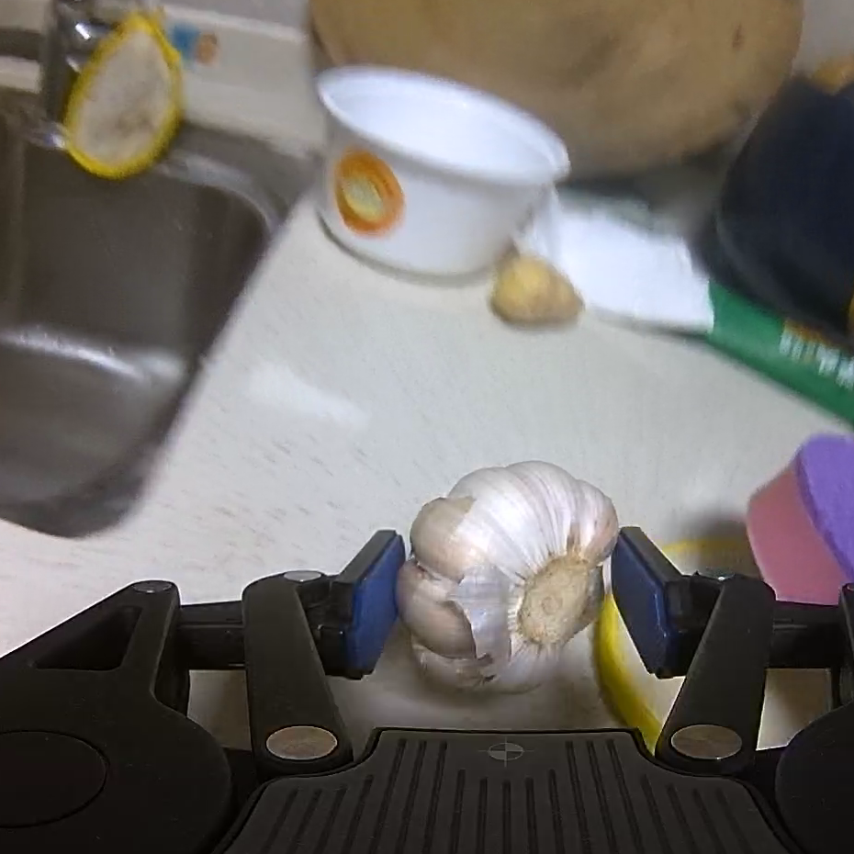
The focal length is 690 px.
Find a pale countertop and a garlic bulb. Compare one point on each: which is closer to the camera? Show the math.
Pale countertop: pixel (336, 406), depth ≈ 27.5 cm
Garlic bulb: pixel (512, 573), depth ≈ 13.0 cm
Depths: 13.0 < 27.5
Closer to the camera: garlic bulb
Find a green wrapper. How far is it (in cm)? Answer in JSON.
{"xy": [804, 360], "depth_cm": 41.4}
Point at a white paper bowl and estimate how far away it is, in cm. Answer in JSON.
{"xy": [437, 176], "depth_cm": 32.3}
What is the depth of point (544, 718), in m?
0.193
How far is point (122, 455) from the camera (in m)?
0.469
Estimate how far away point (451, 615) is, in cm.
12.4
